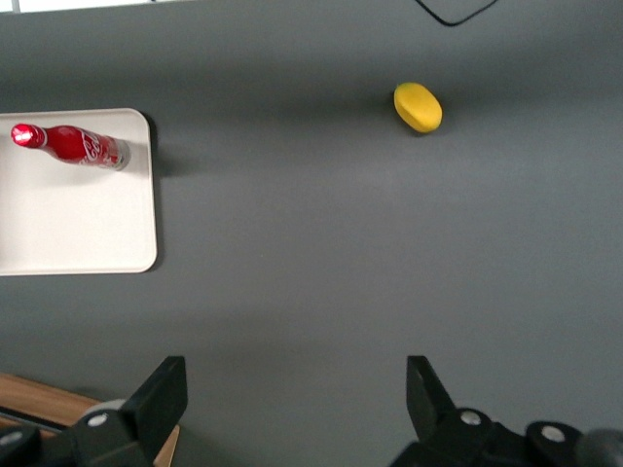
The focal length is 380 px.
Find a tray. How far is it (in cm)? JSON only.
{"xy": [72, 219], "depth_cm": 62.6}
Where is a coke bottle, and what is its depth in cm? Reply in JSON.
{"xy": [72, 145], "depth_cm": 48.2}
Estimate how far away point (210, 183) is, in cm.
61.2
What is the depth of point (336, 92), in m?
0.595
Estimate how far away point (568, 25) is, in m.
0.575
